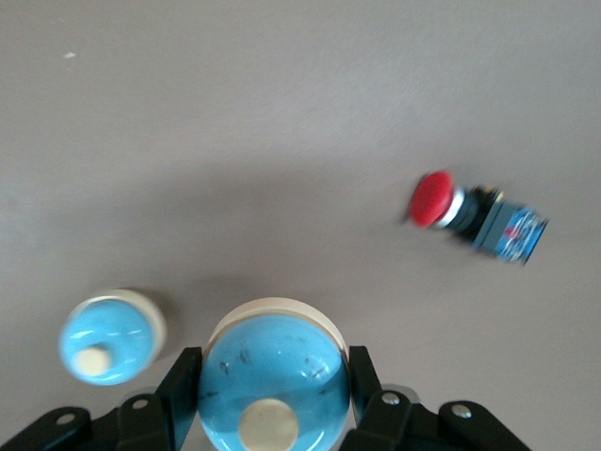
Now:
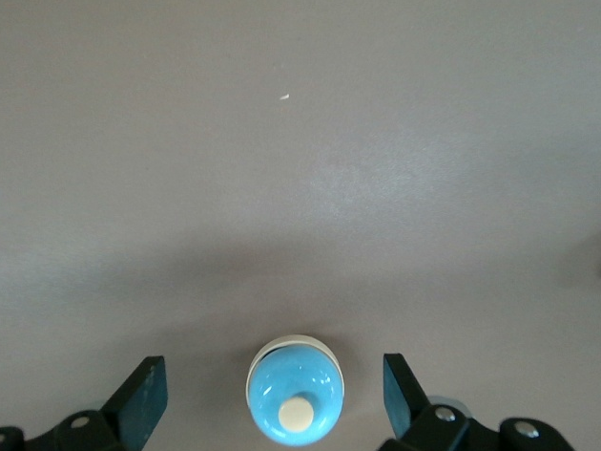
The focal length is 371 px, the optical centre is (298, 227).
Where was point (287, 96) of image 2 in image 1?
[72, 54]
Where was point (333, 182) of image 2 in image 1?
[131, 141]
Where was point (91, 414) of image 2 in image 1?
on the gripper
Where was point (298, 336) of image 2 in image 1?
[115, 290]
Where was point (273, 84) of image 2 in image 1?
[53, 38]
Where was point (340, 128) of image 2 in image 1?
[131, 84]
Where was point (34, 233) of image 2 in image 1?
out of view
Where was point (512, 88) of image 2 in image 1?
[310, 29]
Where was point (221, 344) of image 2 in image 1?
[48, 299]
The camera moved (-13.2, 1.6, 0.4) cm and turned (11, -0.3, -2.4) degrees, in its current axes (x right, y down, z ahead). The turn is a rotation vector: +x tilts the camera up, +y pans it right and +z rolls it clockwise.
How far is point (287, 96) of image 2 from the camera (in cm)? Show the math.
In image 1: (72, 54)
Lens distortion: small
With the camera's turn undone = (72, 54) rotated by (-11, 0.3, 2.4) degrees = (95, 126)
Parallax in x = 95 - 287 = -192 px
Pixels from centre = 95 - 298 = -203 px
Depth = (focal length * move right - pixels from centre * move ahead) / parallax = (371 * (-13.2) - (-203) * 0.4) / (-192) = (-4897.2 - (-81.2)) / (-192) = -4816 / (-192) = 25.1 cm
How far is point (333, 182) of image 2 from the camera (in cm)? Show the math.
In image 1: (131, 141)
Lens distortion: small
With the camera's turn undone = (131, 141) rotated by (-11, 0.3, 2.4) degrees = (140, 207)
Parallax in x = 140 - 333 = -193 px
Pixels from centre = 140 - 298 = -158 px
Depth = (focal length * move right - pixels from centre * move ahead) / parallax = (371 * (-13.2) - (-158) * 0.4) / (-193) = (-4897.2 - (-63.2)) / (-193) = -4834 / (-193) = 25.0 cm
